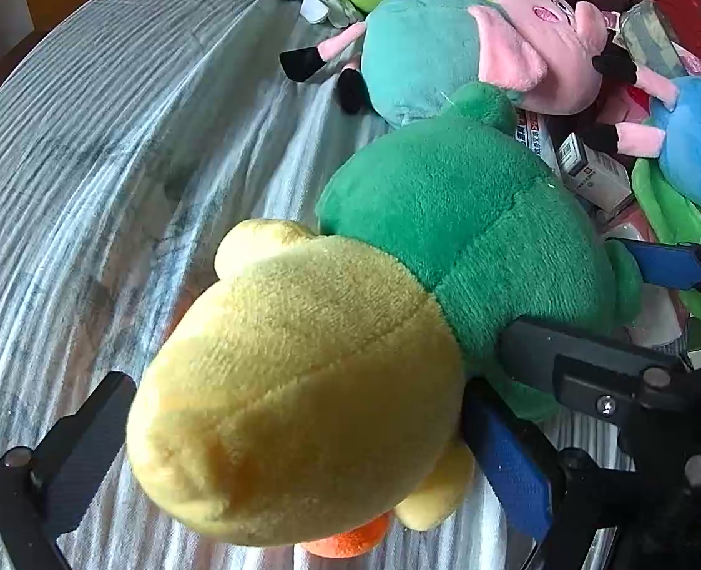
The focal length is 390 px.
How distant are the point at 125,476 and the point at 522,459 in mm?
125

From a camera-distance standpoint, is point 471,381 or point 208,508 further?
point 471,381

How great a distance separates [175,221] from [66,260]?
0.051 meters

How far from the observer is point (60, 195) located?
13.7 cm

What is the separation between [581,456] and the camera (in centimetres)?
7.2

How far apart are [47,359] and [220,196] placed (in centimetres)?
10.5

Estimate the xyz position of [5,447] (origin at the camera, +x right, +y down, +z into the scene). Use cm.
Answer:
(-12.6, 6.6, 9.1)

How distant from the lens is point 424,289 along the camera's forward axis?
9.3 cm

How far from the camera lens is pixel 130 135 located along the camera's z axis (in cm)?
16.1

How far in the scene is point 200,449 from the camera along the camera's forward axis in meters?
0.061

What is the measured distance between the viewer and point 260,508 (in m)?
0.065

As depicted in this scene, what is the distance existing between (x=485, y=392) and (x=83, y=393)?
138 millimetres

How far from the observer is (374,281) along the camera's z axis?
8.8cm

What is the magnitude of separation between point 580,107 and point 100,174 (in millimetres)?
274

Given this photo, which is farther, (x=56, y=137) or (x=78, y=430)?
(x=56, y=137)

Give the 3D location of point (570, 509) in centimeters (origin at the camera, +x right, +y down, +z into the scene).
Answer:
(4.6, 4.4, 5.8)

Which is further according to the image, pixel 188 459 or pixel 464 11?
pixel 464 11

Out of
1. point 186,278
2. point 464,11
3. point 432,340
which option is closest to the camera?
point 432,340

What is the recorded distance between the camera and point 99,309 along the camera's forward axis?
0.420 feet

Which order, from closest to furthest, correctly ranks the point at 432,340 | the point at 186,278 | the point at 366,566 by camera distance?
the point at 432,340 → the point at 366,566 → the point at 186,278

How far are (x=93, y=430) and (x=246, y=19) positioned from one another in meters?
0.287

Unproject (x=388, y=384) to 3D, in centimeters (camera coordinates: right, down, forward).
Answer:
(0.9, 2.1, 8.1)

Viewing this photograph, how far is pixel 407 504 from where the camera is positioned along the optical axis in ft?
0.343
